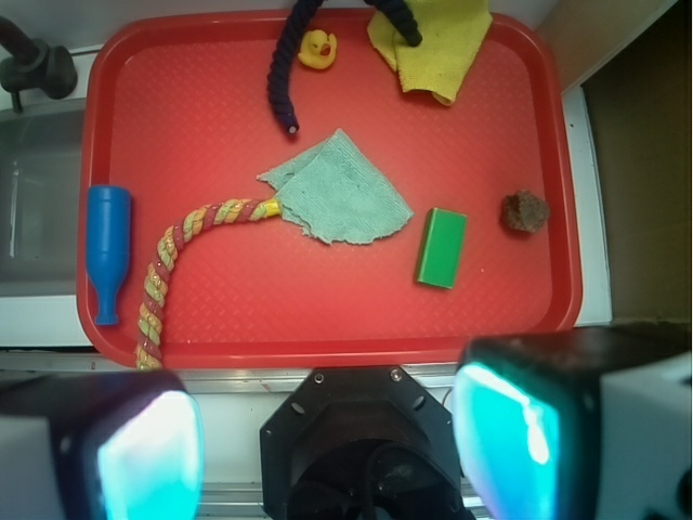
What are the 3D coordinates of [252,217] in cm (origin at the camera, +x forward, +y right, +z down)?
(28.7, -6.1, -3.9)

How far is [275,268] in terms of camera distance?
0.969ft

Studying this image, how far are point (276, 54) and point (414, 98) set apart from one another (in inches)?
4.96

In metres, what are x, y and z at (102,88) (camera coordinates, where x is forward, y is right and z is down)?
(0.300, -0.201, -0.157)

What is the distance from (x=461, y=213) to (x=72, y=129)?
0.358 m

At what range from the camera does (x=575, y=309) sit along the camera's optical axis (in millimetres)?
285

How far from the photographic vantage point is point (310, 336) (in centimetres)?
29.2

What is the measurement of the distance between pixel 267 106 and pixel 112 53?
15.1 cm

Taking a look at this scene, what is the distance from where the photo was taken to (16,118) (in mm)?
309

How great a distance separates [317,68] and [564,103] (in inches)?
9.06

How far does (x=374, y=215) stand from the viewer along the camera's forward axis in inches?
11.65

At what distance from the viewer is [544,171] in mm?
305

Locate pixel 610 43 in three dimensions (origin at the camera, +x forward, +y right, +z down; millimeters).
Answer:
(246, 217, -171)

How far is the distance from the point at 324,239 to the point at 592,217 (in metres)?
0.241

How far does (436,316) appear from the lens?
29.5 centimetres

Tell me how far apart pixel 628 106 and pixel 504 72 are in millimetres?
108

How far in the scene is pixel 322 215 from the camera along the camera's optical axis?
0.293 metres

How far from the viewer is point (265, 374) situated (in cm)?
28.6
